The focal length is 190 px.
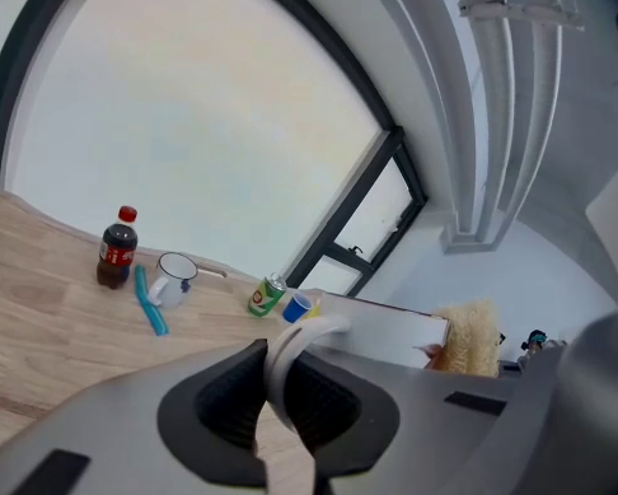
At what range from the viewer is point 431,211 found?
1659mm

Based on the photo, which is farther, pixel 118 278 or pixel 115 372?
pixel 118 278

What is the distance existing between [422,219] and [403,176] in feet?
1.59

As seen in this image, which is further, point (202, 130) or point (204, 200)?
point (204, 200)

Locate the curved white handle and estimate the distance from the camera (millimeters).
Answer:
[298,348], 89 millimeters

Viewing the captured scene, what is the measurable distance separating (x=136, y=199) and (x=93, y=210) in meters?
0.20

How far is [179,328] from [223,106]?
778 millimetres

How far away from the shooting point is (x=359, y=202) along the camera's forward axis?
123.3cm

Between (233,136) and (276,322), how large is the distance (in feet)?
2.38

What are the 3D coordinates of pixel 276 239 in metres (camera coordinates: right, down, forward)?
(-0.187, -0.045, 1.106)

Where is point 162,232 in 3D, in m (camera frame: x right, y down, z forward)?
(-0.641, -0.069, 0.695)

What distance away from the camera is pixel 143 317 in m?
0.25

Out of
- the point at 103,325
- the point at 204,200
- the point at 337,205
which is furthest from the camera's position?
the point at 337,205

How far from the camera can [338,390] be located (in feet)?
0.21

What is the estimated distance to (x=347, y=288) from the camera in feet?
5.99

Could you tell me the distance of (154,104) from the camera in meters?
0.45

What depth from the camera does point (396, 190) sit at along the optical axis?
4.877 ft

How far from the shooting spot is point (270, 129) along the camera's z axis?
75.9 centimetres
